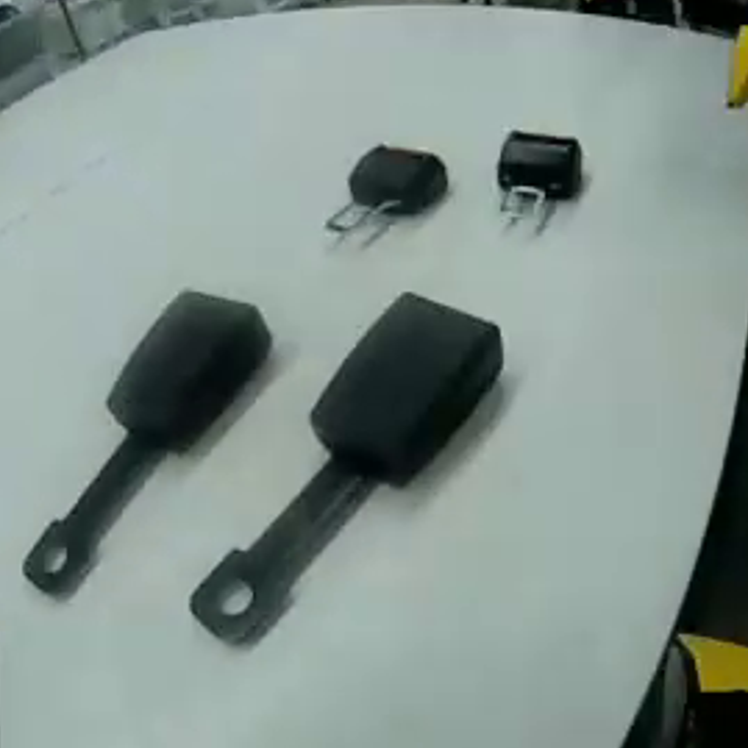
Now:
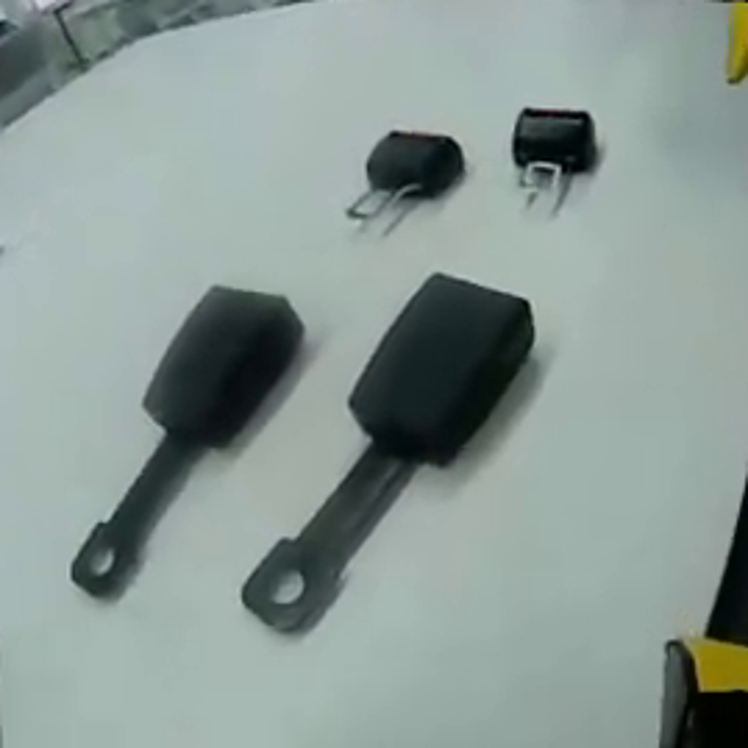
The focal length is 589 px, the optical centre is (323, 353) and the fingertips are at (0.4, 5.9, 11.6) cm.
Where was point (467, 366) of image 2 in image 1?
[431, 388]
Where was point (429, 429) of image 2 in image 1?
[389, 449]
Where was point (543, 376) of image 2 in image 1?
[509, 403]
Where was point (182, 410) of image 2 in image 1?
[144, 412]
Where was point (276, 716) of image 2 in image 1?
[218, 723]
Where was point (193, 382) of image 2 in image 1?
[157, 385]
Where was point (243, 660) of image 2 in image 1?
[189, 667]
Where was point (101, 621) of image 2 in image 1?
[52, 618]
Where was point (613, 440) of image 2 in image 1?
[573, 472]
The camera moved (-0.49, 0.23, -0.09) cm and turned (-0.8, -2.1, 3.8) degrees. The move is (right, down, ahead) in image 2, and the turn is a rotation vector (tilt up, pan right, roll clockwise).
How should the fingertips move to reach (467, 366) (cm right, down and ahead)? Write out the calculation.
Same point in image 1: (431, 388)
Lens distortion: too large to triangulate
Depth by eye ≈ 21.6 cm
Right of the camera = (x - centre x) × depth / focal length = (467 - 323) × 21.6 / 589 = 5.3 cm
Down from the camera = (y - centre y) × depth / focal length = (366 - 353) × 21.6 / 589 = 0.5 cm
Offset = (right, down, depth) - fingertips = (5.3, 0.5, 21.6) - (0.4, 5.9, 11.6) = (4.9, -5.4, 10.0) cm
Between the fingers? no
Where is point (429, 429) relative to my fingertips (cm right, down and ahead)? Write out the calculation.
Same point in image 1: (389, 449)
Lens distortion: too large to triangulate
Depth by eye ≈ 21.0 cm
Right of the camera = (x - centre x) × depth / focal length = (429 - 323) × 21.0 / 589 = 3.8 cm
Down from the camera = (y - centre y) × depth / focal length = (429 - 353) × 21.0 / 589 = 2.7 cm
Offset = (right, down, depth) - fingertips = (3.8, 2.7, 21.0) - (0.4, 5.9, 11.6) = (3.4, -3.2, 9.4) cm
Between the fingers? no
